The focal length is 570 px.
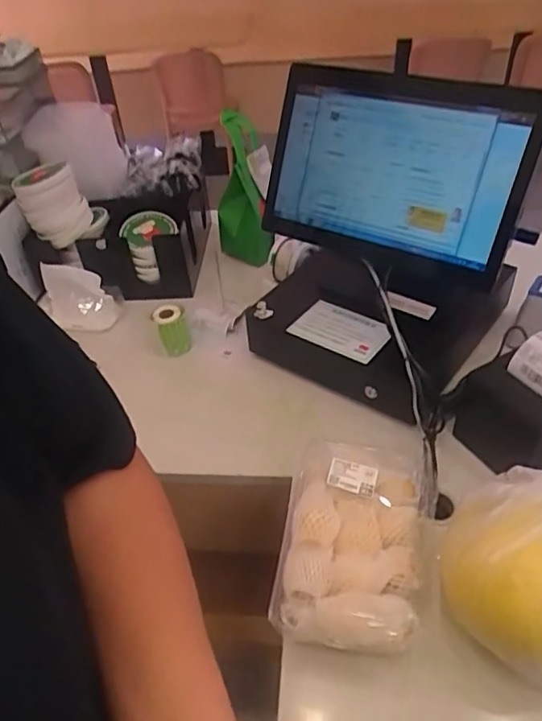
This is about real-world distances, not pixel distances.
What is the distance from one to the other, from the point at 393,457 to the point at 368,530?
10.2 centimetres

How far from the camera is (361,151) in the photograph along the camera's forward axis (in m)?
0.690

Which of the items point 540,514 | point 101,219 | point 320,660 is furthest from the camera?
point 101,219

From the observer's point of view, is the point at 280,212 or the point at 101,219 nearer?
the point at 280,212

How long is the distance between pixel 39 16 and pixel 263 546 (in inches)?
39.24

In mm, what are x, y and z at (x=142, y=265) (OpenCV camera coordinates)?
(-224, -164, 989)

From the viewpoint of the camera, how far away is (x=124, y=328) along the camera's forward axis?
3.023 feet

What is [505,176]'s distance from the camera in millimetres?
662

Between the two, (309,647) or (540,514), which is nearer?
(540,514)

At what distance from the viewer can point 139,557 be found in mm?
342

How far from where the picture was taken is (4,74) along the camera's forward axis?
2.993ft

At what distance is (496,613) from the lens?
56.1 centimetres

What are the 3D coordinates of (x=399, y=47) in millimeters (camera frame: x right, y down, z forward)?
(268, -650, 1210)

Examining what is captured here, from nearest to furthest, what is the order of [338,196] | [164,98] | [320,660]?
[320,660] < [338,196] < [164,98]

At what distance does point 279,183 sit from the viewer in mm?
778

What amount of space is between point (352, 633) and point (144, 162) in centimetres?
81.7

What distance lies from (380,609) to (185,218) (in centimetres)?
70.4

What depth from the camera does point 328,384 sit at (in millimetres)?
897

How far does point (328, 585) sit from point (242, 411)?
31.2cm

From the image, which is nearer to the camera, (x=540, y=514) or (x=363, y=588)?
(x=540, y=514)

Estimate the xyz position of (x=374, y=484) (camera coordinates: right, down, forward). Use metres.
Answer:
(0.129, 0.154, 0.708)

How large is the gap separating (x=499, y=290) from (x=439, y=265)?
0.257 meters

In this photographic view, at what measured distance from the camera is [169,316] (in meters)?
0.916
